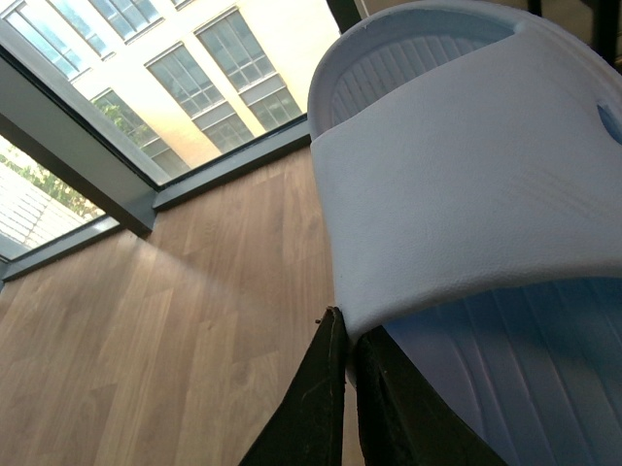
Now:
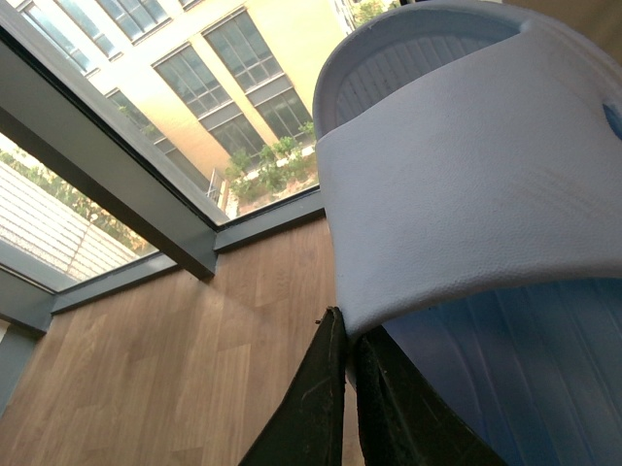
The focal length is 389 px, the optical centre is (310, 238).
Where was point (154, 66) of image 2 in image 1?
[146, 66]
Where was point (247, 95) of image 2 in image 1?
[240, 95]
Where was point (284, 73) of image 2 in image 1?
[276, 72]
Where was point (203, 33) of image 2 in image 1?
[195, 32]
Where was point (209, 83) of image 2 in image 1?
[203, 83]
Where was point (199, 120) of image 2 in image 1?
[193, 120]
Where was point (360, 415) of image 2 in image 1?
on the gripper
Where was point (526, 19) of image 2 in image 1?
moved
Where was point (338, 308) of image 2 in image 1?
on the gripper
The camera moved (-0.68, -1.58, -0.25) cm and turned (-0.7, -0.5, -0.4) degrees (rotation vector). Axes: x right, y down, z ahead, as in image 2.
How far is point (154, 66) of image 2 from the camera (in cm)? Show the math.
Same point in image 1: (146, 66)
Lens distortion: small
Without the rotation = (146, 66) rotated by (0.7, 0.5, 0.4) degrees = (150, 60)
Shift in y = 60 - 66 = -6 px, too small to triangulate
Estimated depth ≈ 96.0 cm
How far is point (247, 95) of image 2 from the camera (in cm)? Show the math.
Same point in image 1: (240, 95)
Lens distortion: small
Without the rotation = (240, 95) rotated by (0.7, 0.5, 0.4) degrees = (244, 89)
Shift in y = 89 - 95 = -6 px, too small to triangulate
Estimated depth ≈ 104.1 cm
